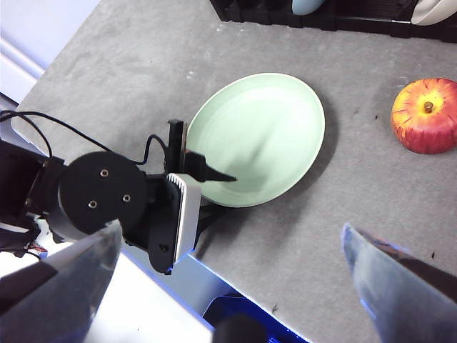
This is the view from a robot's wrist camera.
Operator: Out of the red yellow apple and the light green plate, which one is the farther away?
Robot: the light green plate
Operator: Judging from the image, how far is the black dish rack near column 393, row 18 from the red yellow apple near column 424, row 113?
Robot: 0.177 m
